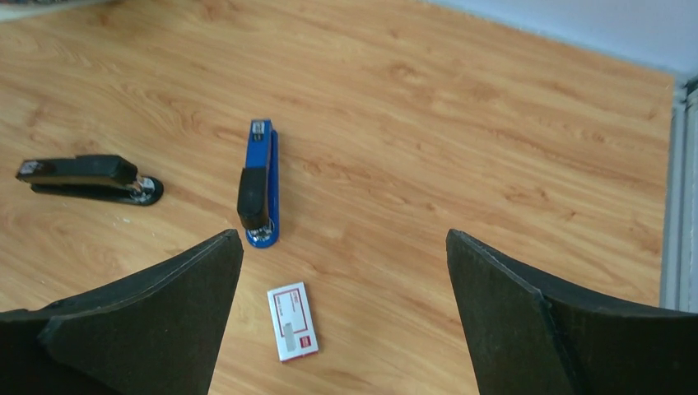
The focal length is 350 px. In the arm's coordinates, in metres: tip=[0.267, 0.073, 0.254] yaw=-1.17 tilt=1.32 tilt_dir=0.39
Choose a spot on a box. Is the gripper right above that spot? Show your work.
Box: pixel (294, 329)
Spot straight below the gripper: (333, 311)
Offset right in the picture ≈ -0.040 m
Offset up in the picture ≈ -0.019 m
Picture right, in the arm's axes = (cos(yaw), sin(yaw)) = (cos(-1.17), sin(-1.17)) = (0.390, -0.921)
Picture up, in the arm's axes = (-sin(yaw), cos(yaw)) = (0.921, 0.390)
Move = offset right × picture right + offset up × picture up = -0.040 × (0.390, -0.921) + (-0.019) × (0.921, 0.390) = (-0.033, 0.029) m
Target = tip + move = (0.267, 0.073) + (-0.033, 0.029) = (0.234, 0.102) m
Length of the move = √((-0.033)² + 0.029²) = 0.044 m
Lined up (within 0.02 m)? 0.044 ≥ 0.02, so no
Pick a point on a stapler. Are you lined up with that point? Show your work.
Stapler: pixel (258, 192)
Spot straight below the gripper: (333, 311)
Offset right in the picture ≈ -0.076 m
Offset up in the picture ≈ 0.104 m
Picture right, in the arm's axes = (cos(yaw), sin(yaw)) = (cos(-1.17), sin(-1.17)) = (0.390, -0.921)
Picture up, in the arm's axes = (-sin(yaw), cos(yaw)) = (0.921, 0.390)
Move = offset right × picture right + offset up × picture up = -0.076 × (0.390, -0.921) + 0.104 × (0.921, 0.390) = (0.066, 0.111) m
Target = tip + move = (0.267, 0.073) + (0.066, 0.111) = (0.333, 0.184) m
Length of the move = √(0.066² + 0.111²) = 0.129 m
Lined up (within 0.02 m)? 0.129 ≥ 0.02, so no
